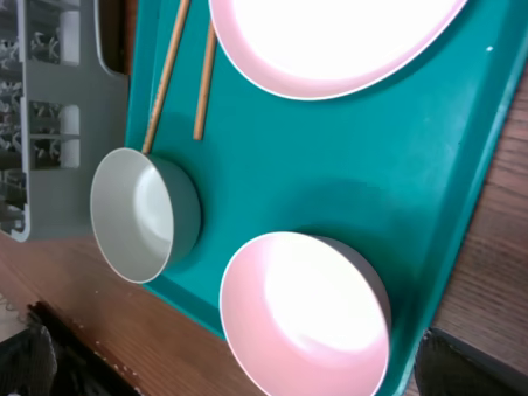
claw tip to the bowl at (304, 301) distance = 19.4 centimetres.
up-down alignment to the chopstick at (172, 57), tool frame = 5.3 centimetres up.
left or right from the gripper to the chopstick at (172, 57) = Left.
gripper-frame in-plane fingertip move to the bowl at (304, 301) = 5.2 centimetres right / 10.7 centimetres down.
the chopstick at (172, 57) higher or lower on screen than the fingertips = Higher.
